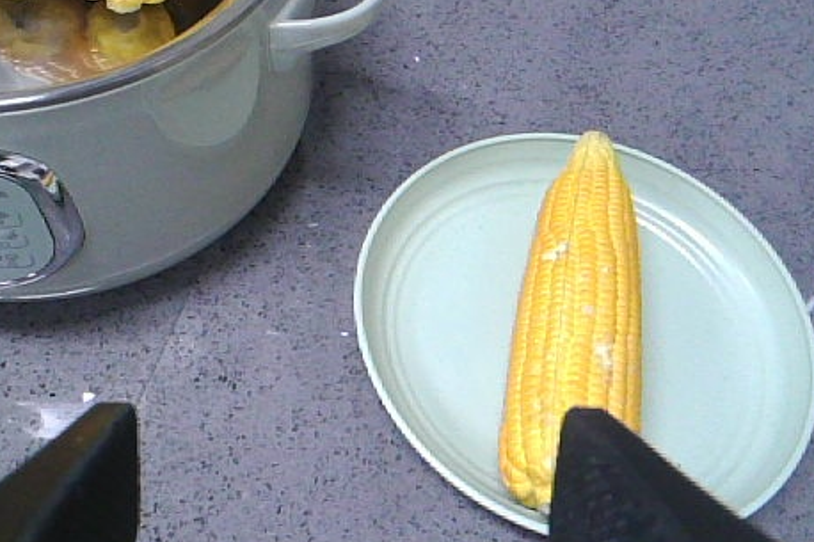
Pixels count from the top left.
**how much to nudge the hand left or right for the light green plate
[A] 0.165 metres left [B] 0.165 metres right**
[B] 0.165 metres right

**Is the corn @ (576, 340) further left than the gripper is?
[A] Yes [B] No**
[B] No

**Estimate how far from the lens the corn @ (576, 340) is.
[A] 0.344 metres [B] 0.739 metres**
[A] 0.344 metres

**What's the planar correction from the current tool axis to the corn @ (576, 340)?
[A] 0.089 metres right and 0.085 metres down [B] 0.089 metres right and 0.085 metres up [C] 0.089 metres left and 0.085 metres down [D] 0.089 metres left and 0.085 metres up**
[A] 0.089 metres right and 0.085 metres down

